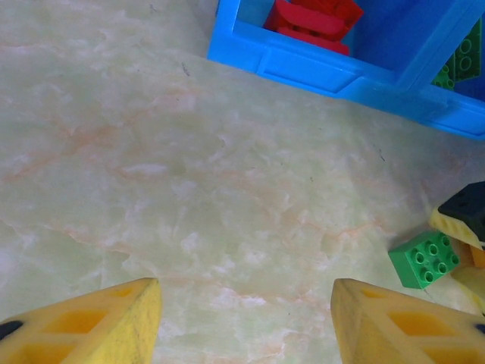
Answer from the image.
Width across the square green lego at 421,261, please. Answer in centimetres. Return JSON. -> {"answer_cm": 4.9}
